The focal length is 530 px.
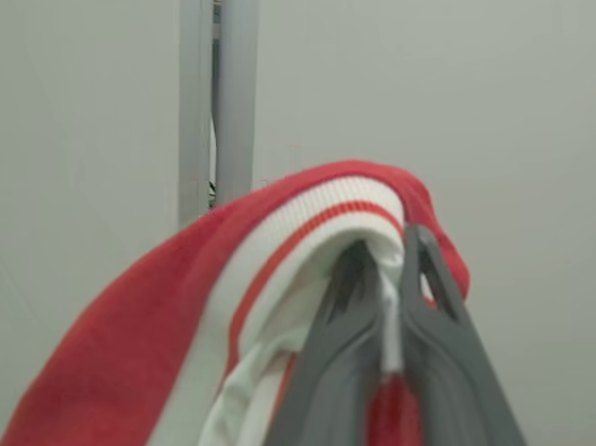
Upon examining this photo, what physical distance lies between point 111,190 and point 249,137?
0.139 meters

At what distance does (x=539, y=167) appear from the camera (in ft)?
2.377

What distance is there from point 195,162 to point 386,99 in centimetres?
22.6

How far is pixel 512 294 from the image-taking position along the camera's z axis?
0.760 metres

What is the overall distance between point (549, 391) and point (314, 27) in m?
0.706

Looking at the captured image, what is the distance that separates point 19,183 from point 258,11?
26.6cm

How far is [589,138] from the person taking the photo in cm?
74.9

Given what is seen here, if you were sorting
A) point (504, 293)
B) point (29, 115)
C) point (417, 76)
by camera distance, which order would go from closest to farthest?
point (29, 115) → point (417, 76) → point (504, 293)

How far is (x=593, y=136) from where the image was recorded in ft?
2.466

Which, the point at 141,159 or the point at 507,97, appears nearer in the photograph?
the point at 141,159

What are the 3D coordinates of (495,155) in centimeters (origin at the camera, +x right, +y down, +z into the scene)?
(27.1, -9.3, 69.0)

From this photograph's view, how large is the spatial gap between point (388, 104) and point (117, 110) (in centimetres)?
28.6

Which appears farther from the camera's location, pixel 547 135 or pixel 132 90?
pixel 547 135

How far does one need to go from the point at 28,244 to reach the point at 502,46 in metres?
0.576

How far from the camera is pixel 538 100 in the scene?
27.38 inches

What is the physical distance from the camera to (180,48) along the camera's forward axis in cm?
52.0

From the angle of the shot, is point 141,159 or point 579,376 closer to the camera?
point 141,159

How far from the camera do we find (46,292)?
0.524 m

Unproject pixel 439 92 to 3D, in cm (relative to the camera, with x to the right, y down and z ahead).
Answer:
(17.5, -16.3, 63.4)

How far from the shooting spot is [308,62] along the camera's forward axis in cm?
56.5

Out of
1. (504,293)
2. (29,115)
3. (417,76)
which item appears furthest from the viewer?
(504,293)

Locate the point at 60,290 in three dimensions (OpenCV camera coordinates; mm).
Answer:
(-212, 61, 527)

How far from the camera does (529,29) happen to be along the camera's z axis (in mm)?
662
